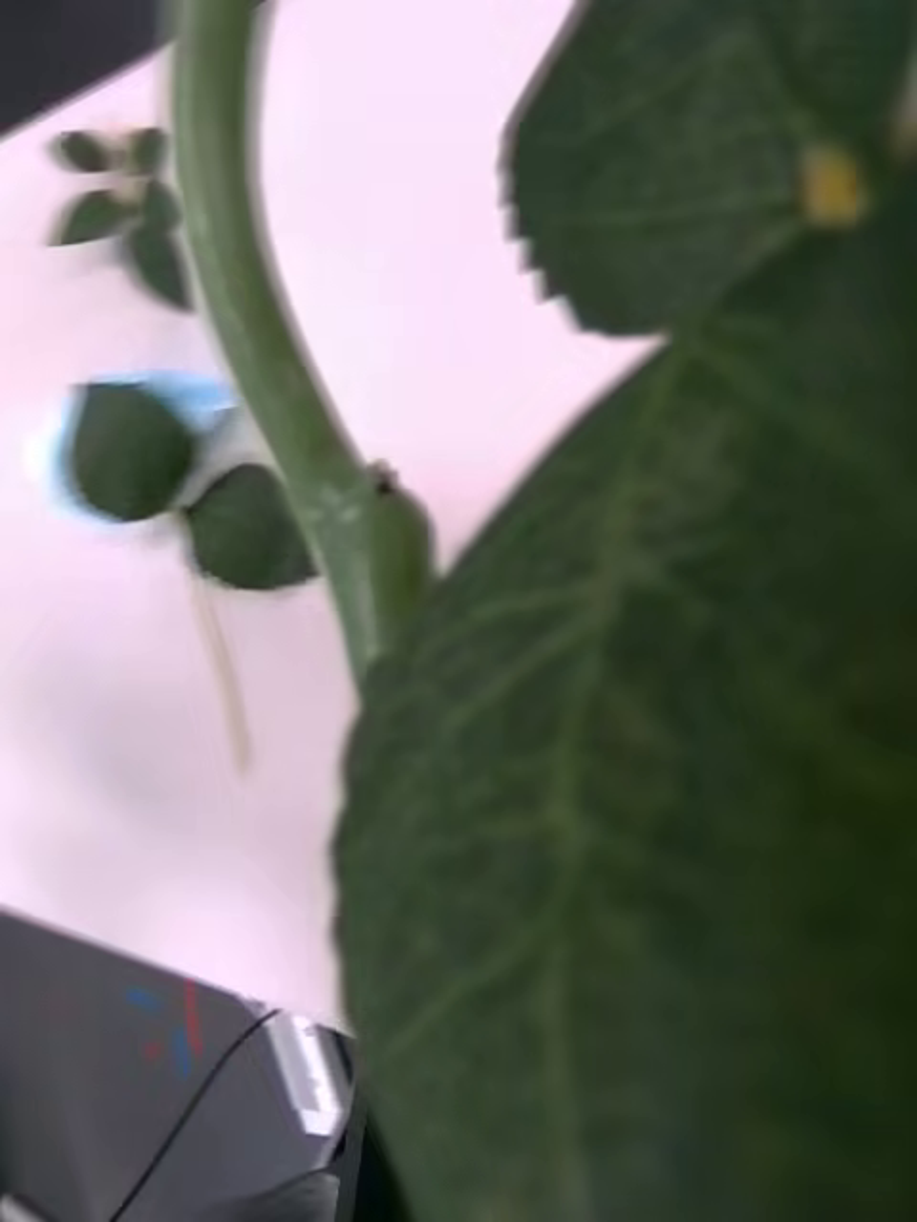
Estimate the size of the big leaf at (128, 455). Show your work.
Actual span ≈ 9.1 cm
Edges: (109, 514), (149, 392)
Span in pixels = √((149 - 109)² + (514 - 392)²) = 128 px
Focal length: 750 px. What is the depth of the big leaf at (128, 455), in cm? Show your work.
Depth = focal length · actual span / span in pixels = 750 · 9.1 / 128 = 53.3 cm
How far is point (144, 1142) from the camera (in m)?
2.073
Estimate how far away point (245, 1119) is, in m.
1.830
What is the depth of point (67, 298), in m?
0.594
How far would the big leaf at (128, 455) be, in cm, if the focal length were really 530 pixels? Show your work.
Depth = focal length · actual span / span in pixels = 530 · 9.1 / 128 = 37.7 cm
